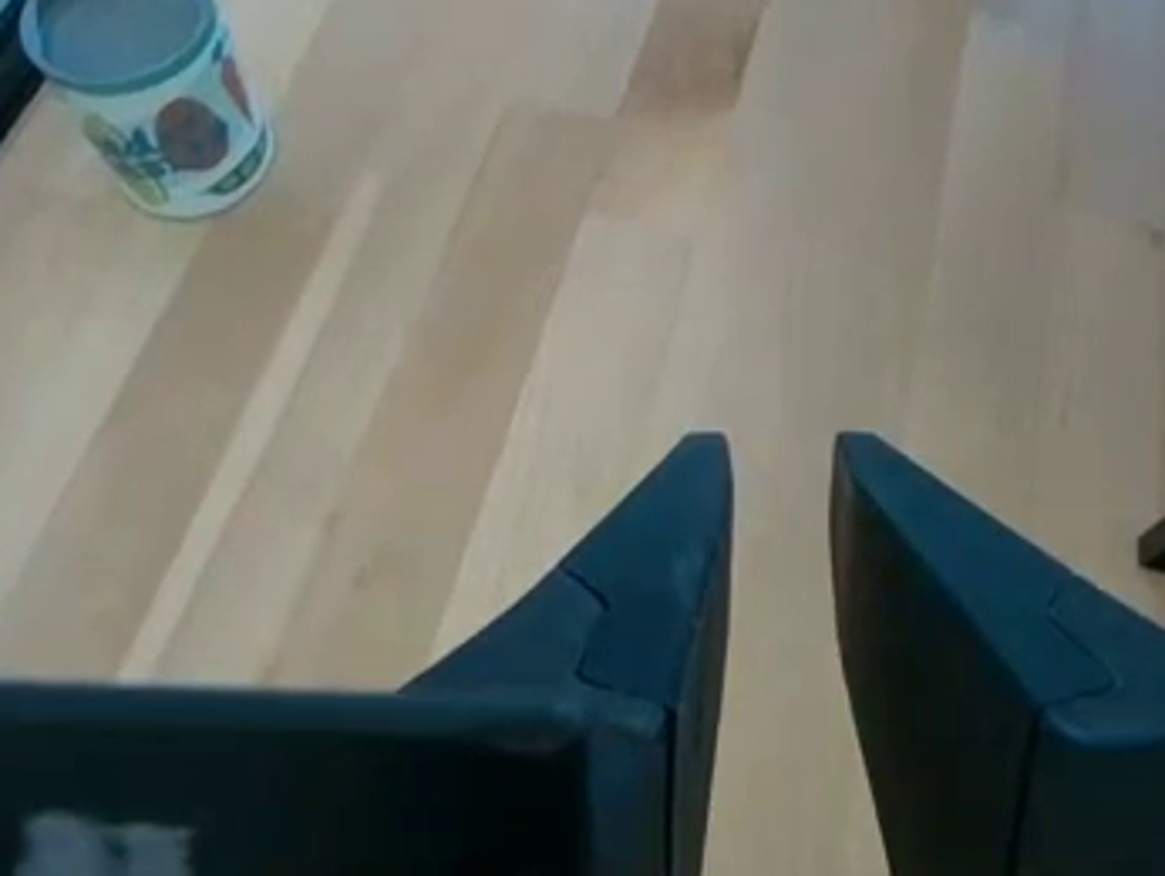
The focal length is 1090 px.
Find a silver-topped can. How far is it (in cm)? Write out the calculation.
Pixel: (122, 25)
Edges: (81, 130), (224, 30)
Apparent size = sqrt((224 - 81)^2 + (130 - 30)^2) = 174 px
Actual size ≈ 6.2 cm
Distance = focal length * actual size / apparent size = 1090 * 6.2 / 174 = 38.8 cm
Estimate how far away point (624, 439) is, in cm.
39.9
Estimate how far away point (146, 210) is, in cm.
43.6
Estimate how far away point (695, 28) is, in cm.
50.0
